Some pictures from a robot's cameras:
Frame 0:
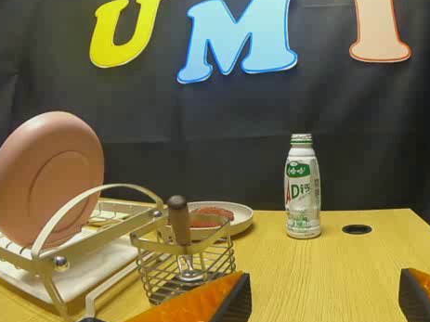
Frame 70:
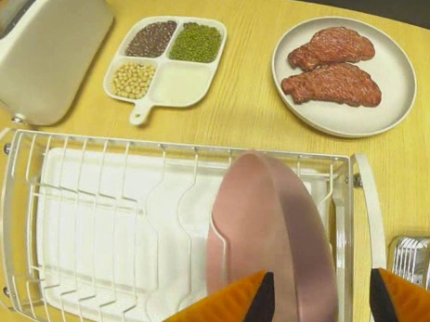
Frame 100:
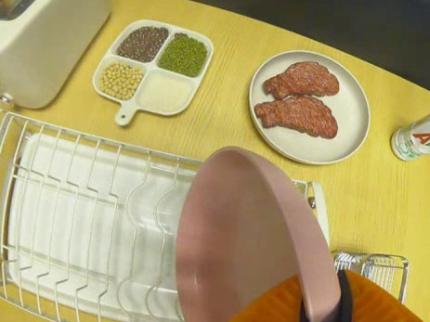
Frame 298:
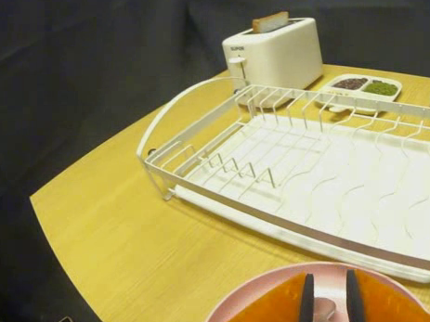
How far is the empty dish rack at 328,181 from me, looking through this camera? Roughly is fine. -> roughly 36 centimeters
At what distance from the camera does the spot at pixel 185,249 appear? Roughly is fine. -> roughly 35 centimeters
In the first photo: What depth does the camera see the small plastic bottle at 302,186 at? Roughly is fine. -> roughly 47 centimeters
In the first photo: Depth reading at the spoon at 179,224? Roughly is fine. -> roughly 26 centimeters
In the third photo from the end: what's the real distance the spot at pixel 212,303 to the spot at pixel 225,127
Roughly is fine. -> roughly 28 centimeters
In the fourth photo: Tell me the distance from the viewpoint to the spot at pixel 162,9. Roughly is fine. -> roughly 87 centimeters
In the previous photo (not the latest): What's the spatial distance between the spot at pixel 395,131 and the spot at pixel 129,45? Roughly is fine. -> roughly 49 centimeters
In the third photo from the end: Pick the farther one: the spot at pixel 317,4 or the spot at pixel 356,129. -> the spot at pixel 317,4
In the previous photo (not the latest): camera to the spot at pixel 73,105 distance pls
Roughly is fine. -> roughly 42 centimeters
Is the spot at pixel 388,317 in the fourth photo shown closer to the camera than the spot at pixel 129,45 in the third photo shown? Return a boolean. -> true
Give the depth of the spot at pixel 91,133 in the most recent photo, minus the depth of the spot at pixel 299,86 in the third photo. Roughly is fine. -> 41 centimeters
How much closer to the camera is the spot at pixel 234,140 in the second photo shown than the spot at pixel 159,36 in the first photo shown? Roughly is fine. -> 48 centimeters
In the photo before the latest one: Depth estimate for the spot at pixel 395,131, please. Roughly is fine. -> roughly 48 centimeters
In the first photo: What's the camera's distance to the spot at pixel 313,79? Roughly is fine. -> roughly 67 centimeters
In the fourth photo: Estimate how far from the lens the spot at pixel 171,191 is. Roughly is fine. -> roughly 45 centimeters
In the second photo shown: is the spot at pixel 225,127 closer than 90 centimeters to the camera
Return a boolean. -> true
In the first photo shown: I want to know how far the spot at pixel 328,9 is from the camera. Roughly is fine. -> roughly 65 centimeters
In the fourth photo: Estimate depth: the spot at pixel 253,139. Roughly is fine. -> roughly 50 centimeters
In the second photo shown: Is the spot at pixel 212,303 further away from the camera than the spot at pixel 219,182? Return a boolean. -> false
